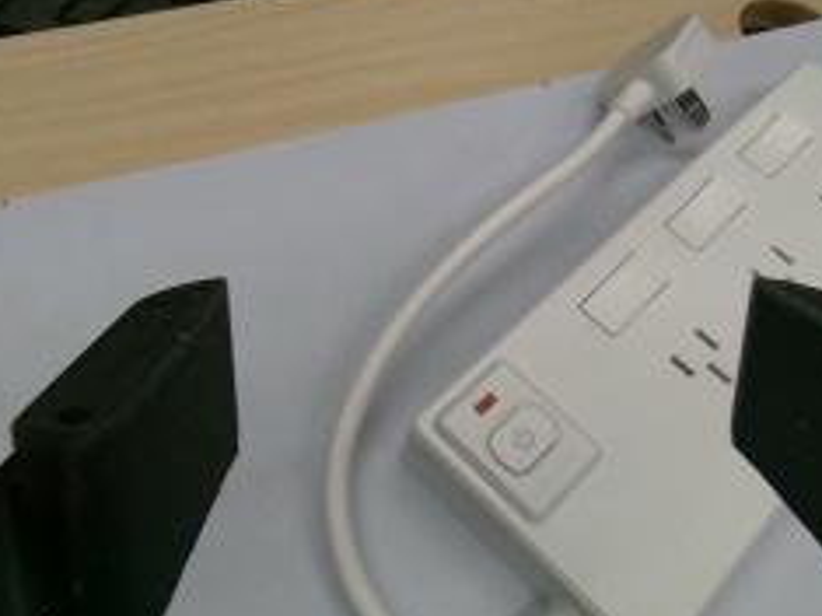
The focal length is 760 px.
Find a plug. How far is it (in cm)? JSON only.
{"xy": [662, 68], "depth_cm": 26.0}
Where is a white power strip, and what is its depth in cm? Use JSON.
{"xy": [575, 449], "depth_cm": 20.0}
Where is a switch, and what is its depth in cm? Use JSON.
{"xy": [785, 138], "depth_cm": 26.1}
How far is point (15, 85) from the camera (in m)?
0.295
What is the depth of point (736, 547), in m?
0.195
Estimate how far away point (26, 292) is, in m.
0.231
